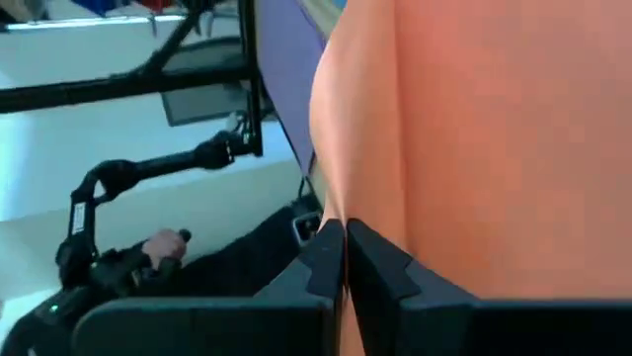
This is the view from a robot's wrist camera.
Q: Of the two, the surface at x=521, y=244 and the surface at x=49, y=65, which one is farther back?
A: the surface at x=49, y=65
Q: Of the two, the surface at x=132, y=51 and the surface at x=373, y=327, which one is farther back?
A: the surface at x=132, y=51
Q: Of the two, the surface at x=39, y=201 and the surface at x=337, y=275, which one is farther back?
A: the surface at x=39, y=201
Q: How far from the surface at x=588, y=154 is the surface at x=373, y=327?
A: about 4.8 inches
